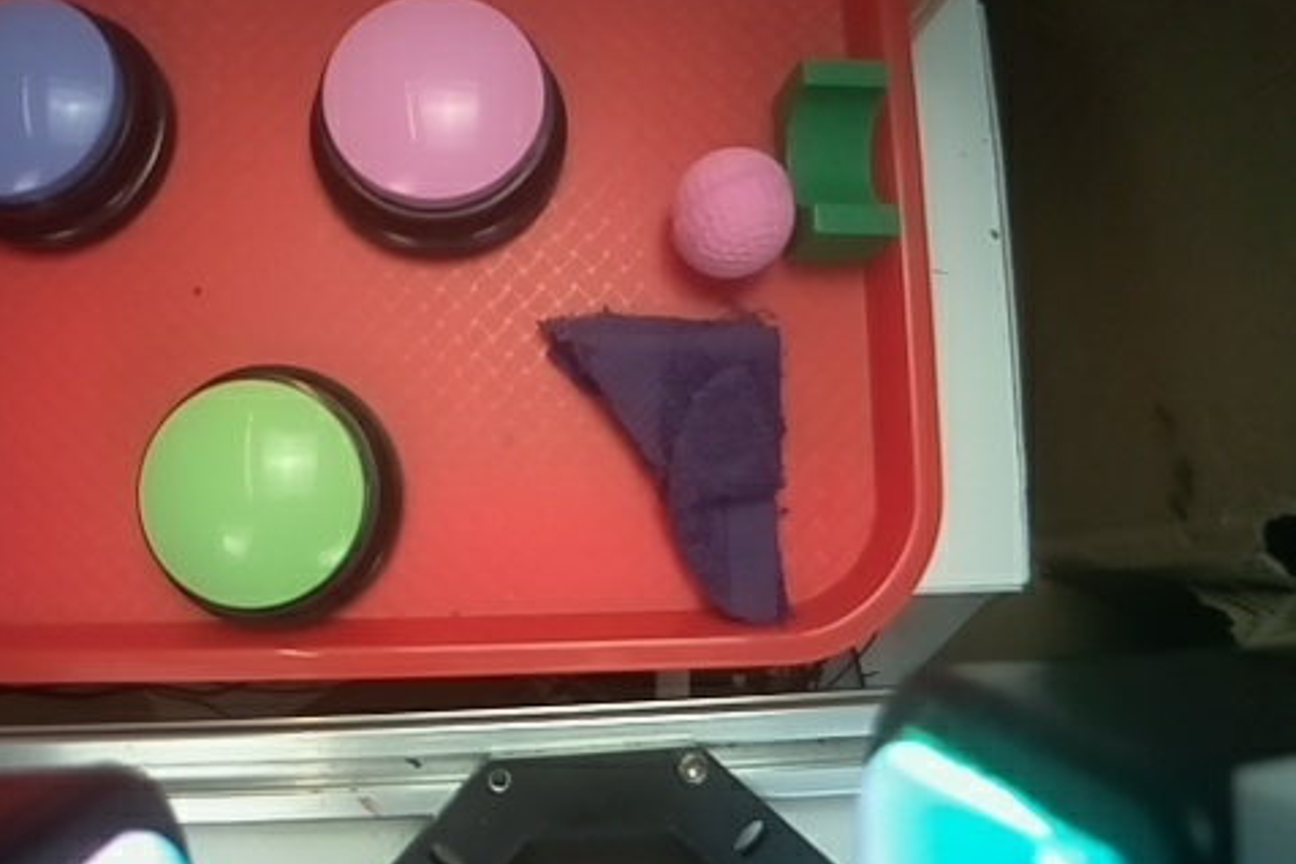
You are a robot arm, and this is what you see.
Is it wrong to say that the green block at (830, 104) sits right of the pink button at (430, 93) from the camera's point of view?
Answer: no
Which should a helper touch first if told to work through the objects from left to right in this photo, the pink button at (430, 93) or the green block at (830, 104)?
Answer: the pink button
